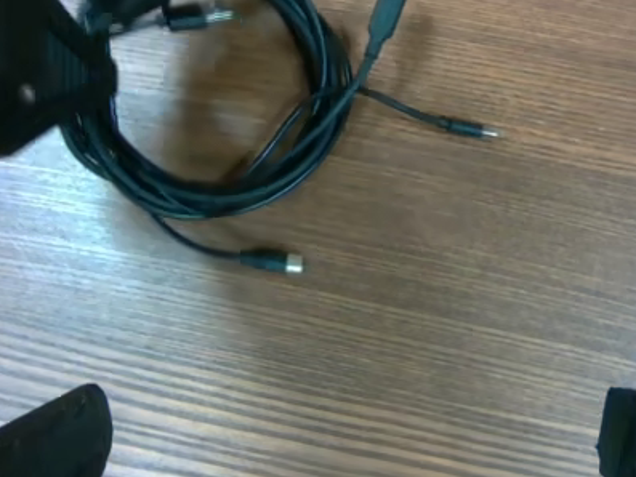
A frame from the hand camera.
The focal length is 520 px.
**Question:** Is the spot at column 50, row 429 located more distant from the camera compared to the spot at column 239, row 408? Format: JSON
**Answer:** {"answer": false}

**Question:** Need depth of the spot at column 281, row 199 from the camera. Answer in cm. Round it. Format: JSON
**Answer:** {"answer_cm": 25}

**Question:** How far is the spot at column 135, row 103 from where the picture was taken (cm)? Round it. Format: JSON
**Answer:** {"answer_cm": 27}

